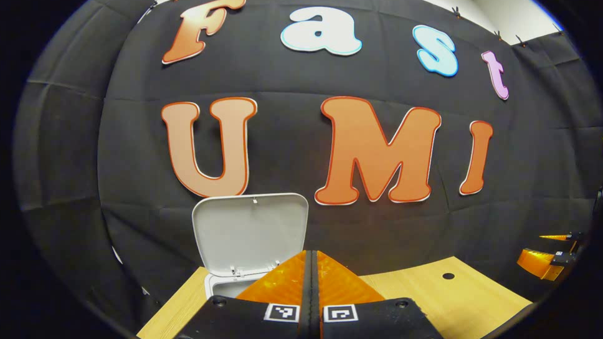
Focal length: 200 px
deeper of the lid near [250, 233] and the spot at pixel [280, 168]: The spot at pixel [280, 168].
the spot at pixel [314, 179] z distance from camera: 52.3 centimetres.
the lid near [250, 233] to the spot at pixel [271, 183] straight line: 20.6 centimetres.
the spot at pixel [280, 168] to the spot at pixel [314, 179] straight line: 9.4 centimetres.
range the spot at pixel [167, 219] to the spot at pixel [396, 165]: 75.8 centimetres.
